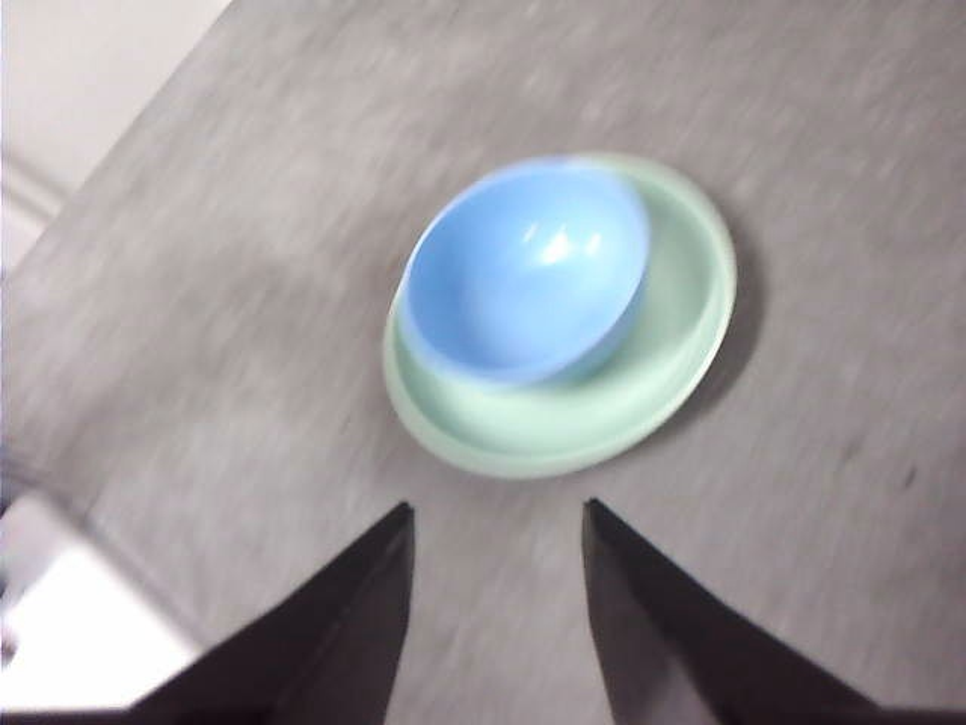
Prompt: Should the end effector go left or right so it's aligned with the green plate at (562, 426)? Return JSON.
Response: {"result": "right"}

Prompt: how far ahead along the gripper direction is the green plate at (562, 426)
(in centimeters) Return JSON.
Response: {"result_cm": 21.8}

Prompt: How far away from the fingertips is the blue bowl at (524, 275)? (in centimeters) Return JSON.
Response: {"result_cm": 29.3}

